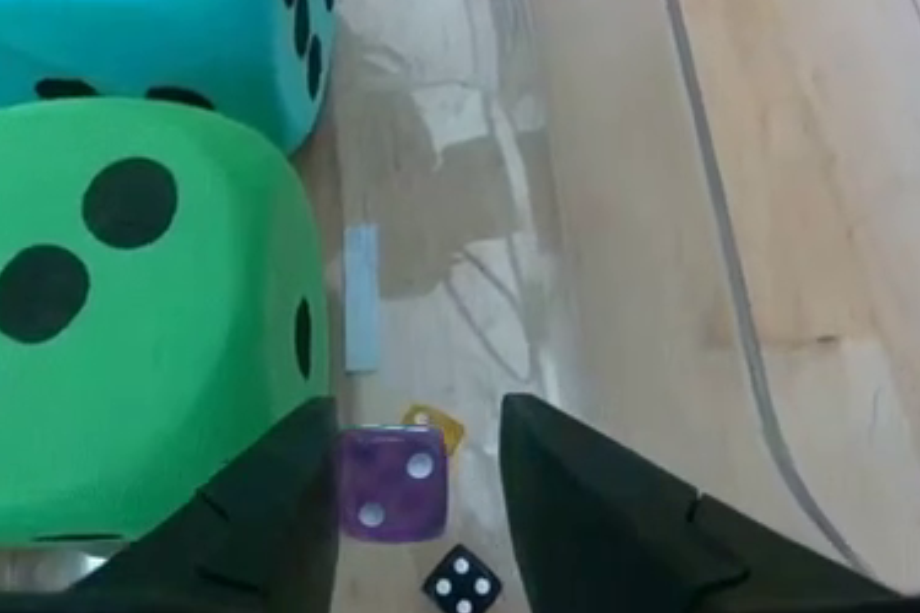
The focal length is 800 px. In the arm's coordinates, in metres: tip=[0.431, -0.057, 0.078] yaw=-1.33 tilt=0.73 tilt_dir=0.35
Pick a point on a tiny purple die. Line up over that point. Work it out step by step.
Tiny purple die: pixel (391, 472)
Going straight down, the gripper lands at: (426, 422)
Offset right in the image ~ -0.004 m
Offset up in the image ~ -0.009 m
Image right, in the arm's axes = (cos(yaw), sin(yaw)) = (cos(-1.33), sin(-1.33)) = (0.238, -0.971)
Image up, in the arm's axes = (-sin(yaw), cos(yaw)) = (0.971, 0.238)
Move = offset right * image right + offset up * image up = -0.004 * (0.238, -0.971) + (-0.009) * (0.971, 0.238) = (-0.010, 0.002) m
New position = tip + move = (0.431, -0.057) + (-0.010, 0.002) = (0.421, -0.055) m
Distance to move = sqrt((-0.010)**2 + 0.002**2) = 0.010 m
Lined up before the move (within 0.02 m)? 0.010 < 0.02, so yes
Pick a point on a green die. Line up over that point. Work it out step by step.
Green die: pixel (77, 351)
Going straight down, the gripper lands at: (426, 422)
Offset right in the image ~ -0.055 m
Offset up in the image ~ 0.014 m
Image right, in the arm's axes = (cos(yaw), sin(yaw)) = (cos(-1.33), sin(-1.33)) = (0.238, -0.971)
Image up, in the arm's axes = (-sin(yaw), cos(yaw)) = (0.971, 0.238)
Move = offset right * image right + offset up * image up = -0.055 * (0.238, -0.971) + 0.014 * (0.971, 0.238) = (0.001, 0.057) m
New position = tip + move = (0.431, -0.057) + (0.001, 0.057) = (0.432, 0.000) m
Distance to move = sqrt(0.001**2 + 0.057**2) = 0.057 m
Lined up before the move (within 0.02 m)? 0.057 >= 0.02, so no
